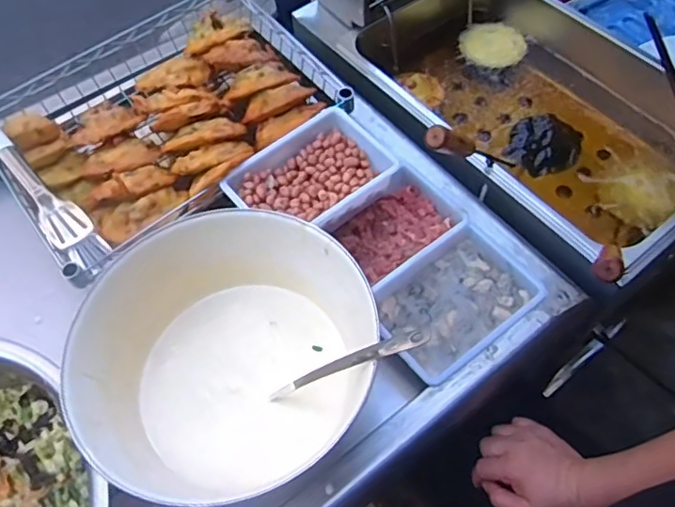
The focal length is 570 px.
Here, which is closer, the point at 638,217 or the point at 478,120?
the point at 638,217

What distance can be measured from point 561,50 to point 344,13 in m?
0.36

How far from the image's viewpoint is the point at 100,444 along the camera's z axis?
484mm

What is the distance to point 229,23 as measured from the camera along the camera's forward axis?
77.8cm

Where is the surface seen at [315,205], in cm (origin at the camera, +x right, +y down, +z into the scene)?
(-2.6, -5.6, 67.0)

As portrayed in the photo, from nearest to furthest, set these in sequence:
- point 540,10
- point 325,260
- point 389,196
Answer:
1. point 325,260
2. point 389,196
3. point 540,10

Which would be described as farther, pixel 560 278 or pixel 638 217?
pixel 638 217

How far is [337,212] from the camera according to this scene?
0.66 m

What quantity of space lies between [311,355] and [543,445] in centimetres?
26.7

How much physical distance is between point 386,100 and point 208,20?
26.9 cm

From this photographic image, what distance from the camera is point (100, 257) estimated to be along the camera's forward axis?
26.43 inches

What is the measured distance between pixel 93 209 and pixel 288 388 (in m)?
0.34

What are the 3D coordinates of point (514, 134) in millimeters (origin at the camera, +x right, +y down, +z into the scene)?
(266, -178, 850)

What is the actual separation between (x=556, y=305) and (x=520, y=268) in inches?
2.20

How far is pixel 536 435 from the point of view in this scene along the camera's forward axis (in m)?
0.62

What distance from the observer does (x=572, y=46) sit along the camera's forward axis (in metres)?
0.90

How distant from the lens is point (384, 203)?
0.72m

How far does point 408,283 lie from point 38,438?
0.41 metres

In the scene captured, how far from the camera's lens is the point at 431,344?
619 millimetres

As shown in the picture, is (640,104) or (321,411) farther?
(640,104)

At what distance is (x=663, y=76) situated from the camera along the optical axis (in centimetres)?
81.2

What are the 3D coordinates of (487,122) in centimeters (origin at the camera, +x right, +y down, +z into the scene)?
(23.2, -20.2, 87.5)

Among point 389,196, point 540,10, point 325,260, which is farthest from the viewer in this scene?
point 540,10
